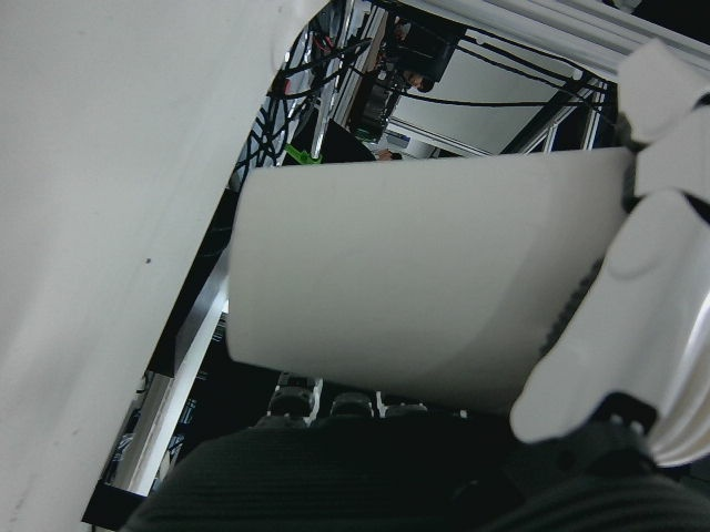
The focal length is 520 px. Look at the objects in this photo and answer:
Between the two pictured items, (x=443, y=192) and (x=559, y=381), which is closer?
(x=559, y=381)

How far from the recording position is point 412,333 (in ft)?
0.381

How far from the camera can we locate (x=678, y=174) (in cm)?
8.4

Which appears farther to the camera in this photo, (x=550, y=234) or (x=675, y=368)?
(x=550, y=234)

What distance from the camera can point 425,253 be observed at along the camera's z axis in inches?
4.48

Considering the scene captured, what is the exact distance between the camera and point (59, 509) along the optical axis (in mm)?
331

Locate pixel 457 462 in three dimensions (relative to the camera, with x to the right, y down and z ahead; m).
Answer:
(0.019, 0.036, 0.096)

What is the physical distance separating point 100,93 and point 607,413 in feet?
0.718

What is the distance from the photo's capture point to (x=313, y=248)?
0.395 ft

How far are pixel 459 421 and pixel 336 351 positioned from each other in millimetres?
33

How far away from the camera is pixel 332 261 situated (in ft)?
0.390

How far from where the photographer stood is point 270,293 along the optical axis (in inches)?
4.86

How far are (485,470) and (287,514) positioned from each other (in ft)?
0.120

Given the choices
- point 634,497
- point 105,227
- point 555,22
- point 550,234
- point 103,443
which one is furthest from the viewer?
point 555,22

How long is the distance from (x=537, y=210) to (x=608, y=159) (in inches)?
0.79

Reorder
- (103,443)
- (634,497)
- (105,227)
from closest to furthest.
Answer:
(634,497) < (105,227) < (103,443)

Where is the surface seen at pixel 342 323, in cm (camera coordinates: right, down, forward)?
(-0.3, 1.2, 12.0)

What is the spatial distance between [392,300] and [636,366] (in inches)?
2.02

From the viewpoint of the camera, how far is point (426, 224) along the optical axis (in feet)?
0.378

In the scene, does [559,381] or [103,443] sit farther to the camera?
[103,443]

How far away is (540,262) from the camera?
108 millimetres

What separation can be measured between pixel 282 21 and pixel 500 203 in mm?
400

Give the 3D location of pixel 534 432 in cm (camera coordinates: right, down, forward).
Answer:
(2.9, 2.6, 8.3)
